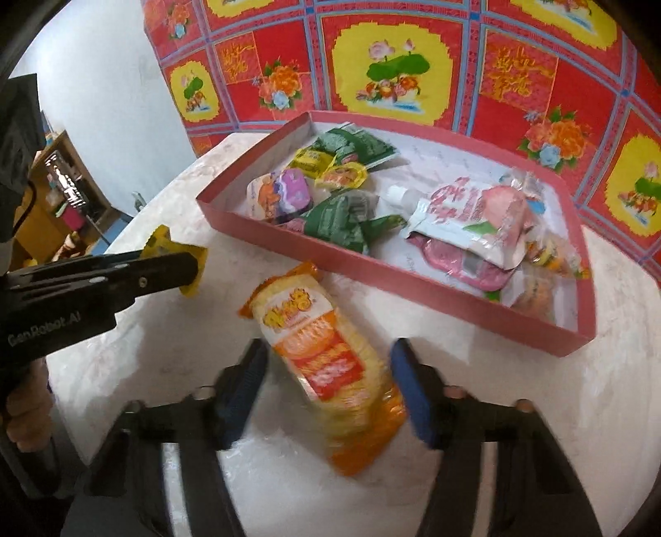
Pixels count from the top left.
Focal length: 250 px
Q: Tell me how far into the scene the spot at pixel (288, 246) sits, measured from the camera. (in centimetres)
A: Approximately 15.2 centimetres.
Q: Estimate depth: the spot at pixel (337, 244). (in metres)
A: Approximately 0.140 metres.
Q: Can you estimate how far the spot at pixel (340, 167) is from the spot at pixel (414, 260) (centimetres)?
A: Approximately 9.5 centimetres.
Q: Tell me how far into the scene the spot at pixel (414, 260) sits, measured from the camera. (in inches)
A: Approximately 6.1 inches.
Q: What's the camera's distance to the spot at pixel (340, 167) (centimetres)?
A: Approximately 18.9 centimetres.
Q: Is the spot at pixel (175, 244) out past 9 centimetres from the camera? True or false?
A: True.
